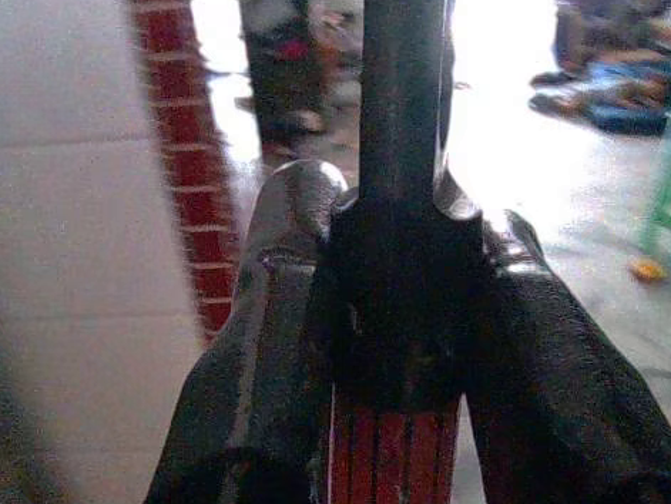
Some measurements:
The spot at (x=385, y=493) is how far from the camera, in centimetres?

It's about 9.6 cm away.

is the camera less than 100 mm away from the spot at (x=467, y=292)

yes

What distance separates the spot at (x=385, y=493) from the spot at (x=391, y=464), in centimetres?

The distance is about 0.7 cm.

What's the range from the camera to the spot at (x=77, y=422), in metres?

Somewhere near 0.882 m.

